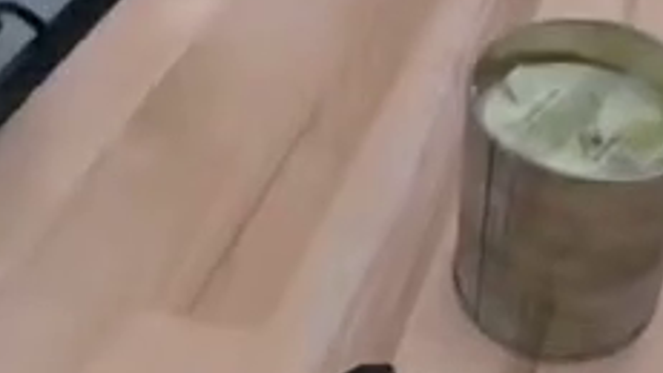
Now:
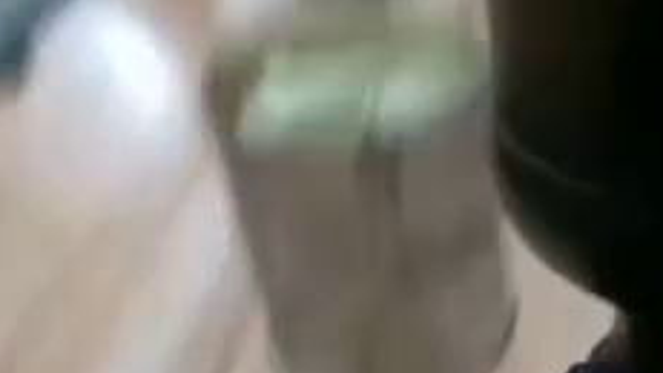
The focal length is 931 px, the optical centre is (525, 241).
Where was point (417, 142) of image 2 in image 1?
[646, 181]
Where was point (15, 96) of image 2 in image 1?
out of view
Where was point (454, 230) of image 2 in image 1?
[647, 243]
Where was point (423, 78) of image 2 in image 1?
[641, 89]
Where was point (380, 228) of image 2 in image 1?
[593, 233]
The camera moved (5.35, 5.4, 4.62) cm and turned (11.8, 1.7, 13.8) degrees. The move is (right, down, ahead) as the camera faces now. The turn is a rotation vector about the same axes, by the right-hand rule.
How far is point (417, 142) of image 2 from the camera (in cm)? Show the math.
Match in image 1: (646, 181)
Lens distortion: small
Corrected for the turn = (646, 181) rotated by (-11.8, -1.7, -13.8) degrees = (624, 348)
Shift in x = 624 − 417 = 207 px
Pixels from centre = 624 − 525 = 99 px
Depth = (focal length × move right − pixels from centre × move ahead) / shift = (931 × 5.35 − 99 × 4.62) / 207 = (4980.85 − 457.38) / 207 = 4523.47 / 207 = 21.9 cm
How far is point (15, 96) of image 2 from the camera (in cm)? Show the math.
Match in image 1: out of view, so can't triangulate
Estimated depth ≈ 42.7 cm
